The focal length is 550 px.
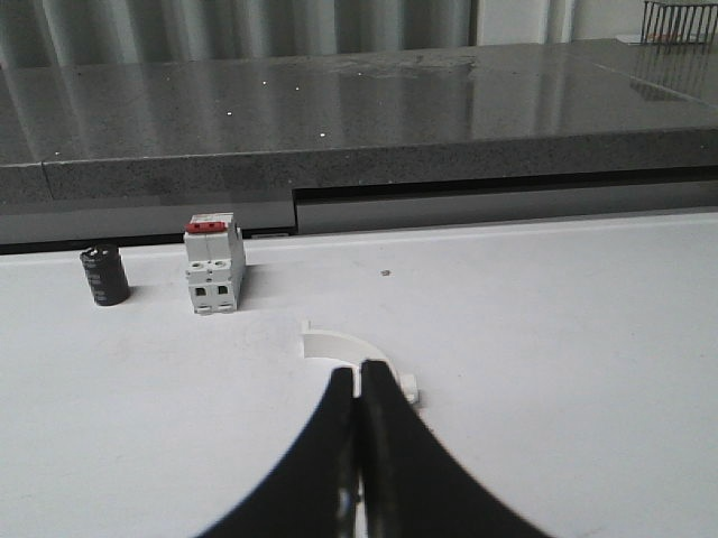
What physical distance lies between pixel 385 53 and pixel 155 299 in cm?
71.5

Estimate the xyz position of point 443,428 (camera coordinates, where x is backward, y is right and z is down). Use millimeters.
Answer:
(-342, 54, 106)

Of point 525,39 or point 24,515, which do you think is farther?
point 525,39

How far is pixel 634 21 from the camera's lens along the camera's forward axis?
1.094m

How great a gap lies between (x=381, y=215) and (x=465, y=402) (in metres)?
0.278

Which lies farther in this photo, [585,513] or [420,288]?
[420,288]

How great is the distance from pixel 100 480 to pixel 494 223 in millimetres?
439

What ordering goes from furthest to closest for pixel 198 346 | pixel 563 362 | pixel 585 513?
1. pixel 198 346
2. pixel 563 362
3. pixel 585 513

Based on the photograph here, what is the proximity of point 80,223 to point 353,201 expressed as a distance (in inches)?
11.06

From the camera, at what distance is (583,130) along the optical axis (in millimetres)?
548

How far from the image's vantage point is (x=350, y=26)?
3.393 ft

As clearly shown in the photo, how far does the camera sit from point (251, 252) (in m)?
0.560

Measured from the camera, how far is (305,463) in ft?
0.253

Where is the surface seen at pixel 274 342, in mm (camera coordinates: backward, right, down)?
(-427, -63, 67)

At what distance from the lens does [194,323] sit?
1.489 ft

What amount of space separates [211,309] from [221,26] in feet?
2.470

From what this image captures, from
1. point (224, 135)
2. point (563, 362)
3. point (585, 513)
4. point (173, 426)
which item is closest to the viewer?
point (585, 513)

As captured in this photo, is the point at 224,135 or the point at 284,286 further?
the point at 224,135

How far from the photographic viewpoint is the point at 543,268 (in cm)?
50.9

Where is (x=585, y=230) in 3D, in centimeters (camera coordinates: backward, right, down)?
(-57.2, 23.7, -2.7)

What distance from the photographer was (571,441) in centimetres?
32.9

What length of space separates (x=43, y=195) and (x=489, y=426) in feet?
1.499

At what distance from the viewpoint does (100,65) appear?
1.016 metres
